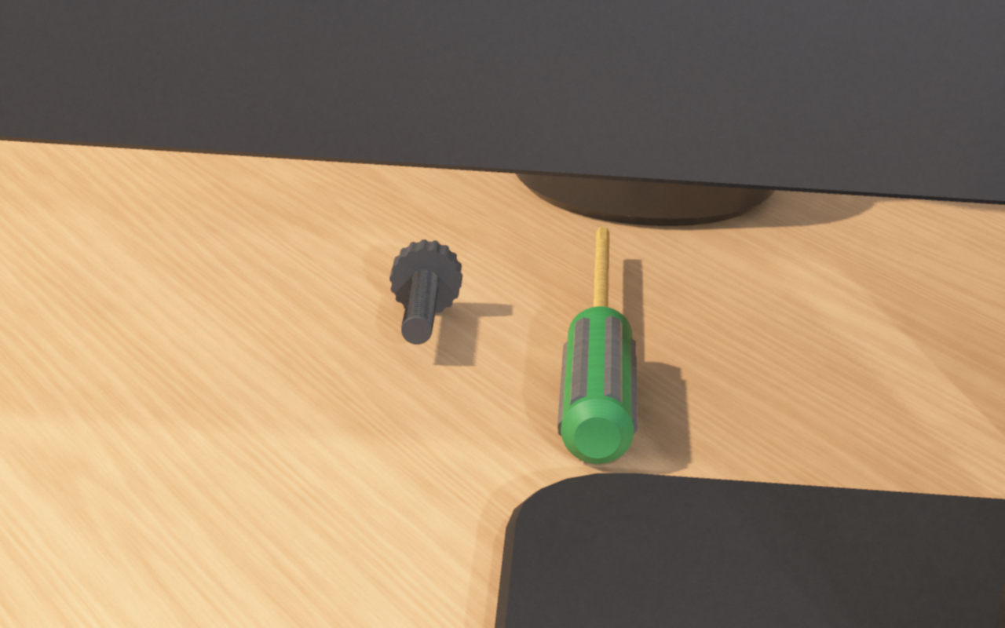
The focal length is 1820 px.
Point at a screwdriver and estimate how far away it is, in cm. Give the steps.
Pixel: (598, 375)
Endpoints: (563, 345), (635, 345)
Apparent span = 635 − 563 = 72 px
Physical span ≈ 1.8 cm
Distance = focal length × physical span ÷ apparent span = 1820 × 1.8 ÷ 72 = 45.5 cm
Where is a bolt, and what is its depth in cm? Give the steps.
Pixel: (424, 286)
Endpoints: (392, 269), (447, 307)
Apparent span = √((447 − 392)² + (307 − 269)²) = 67 px
Physical span ≈ 1.8 cm
Distance = focal length × physical span ÷ apparent span = 1820 × 1.8 ÷ 67 = 48.9 cm
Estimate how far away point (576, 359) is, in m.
0.426
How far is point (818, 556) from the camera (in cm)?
36.1
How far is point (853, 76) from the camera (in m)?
0.263
